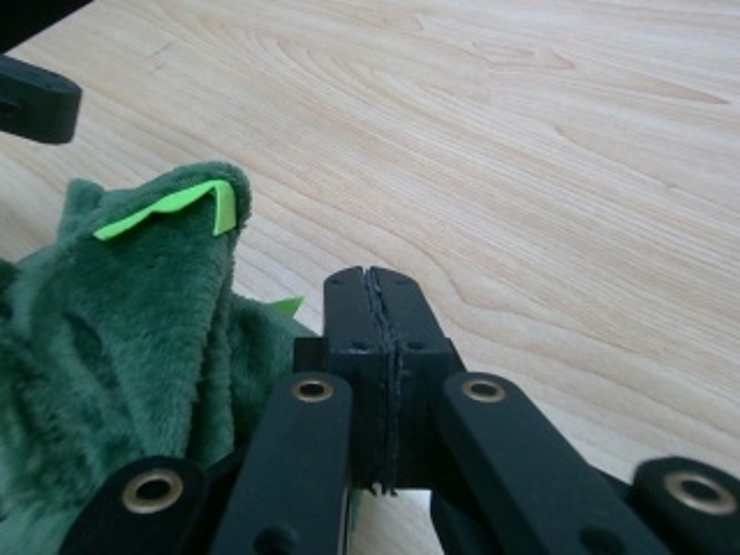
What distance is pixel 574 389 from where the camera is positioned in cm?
17.3

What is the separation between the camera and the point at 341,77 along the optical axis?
301mm

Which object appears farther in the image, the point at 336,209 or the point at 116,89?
the point at 116,89

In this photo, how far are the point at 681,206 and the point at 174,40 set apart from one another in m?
0.343

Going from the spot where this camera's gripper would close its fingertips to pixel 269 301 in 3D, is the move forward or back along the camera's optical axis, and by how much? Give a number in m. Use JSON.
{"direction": "forward", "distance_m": 0.096}

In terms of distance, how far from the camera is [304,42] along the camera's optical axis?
332 mm

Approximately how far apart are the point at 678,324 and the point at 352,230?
128 mm

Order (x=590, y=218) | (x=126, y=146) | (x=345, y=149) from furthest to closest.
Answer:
(x=126, y=146) → (x=345, y=149) → (x=590, y=218)

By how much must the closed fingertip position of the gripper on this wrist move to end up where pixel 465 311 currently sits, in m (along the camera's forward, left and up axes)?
(0.083, -0.038, -0.004)

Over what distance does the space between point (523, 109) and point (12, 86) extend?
0.225m

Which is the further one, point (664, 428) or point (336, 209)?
point (336, 209)

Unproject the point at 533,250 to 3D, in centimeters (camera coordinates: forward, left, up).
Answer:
(20.8, -6.5, 1.1)

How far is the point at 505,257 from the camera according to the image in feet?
0.681

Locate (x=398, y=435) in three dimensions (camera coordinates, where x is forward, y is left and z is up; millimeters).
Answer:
(81, -4, -25)

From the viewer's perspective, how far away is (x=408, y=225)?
225 mm

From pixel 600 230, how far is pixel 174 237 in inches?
6.62

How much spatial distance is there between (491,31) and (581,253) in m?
0.173

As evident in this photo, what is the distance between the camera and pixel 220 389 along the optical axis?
108 mm

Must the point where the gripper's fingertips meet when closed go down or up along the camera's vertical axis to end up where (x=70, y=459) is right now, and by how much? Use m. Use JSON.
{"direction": "down", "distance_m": 0.034}

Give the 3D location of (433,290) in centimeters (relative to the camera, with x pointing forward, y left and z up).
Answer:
(20.3, -2.5, -0.5)

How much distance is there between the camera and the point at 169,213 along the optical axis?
0.115m

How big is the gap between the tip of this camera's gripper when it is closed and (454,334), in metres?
0.085

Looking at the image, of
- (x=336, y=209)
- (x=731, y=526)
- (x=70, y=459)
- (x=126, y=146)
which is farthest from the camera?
(x=126, y=146)

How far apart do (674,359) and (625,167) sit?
0.304 ft

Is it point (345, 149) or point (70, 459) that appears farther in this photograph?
point (345, 149)

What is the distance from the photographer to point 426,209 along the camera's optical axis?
0.751 feet

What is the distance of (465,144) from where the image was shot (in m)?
0.251
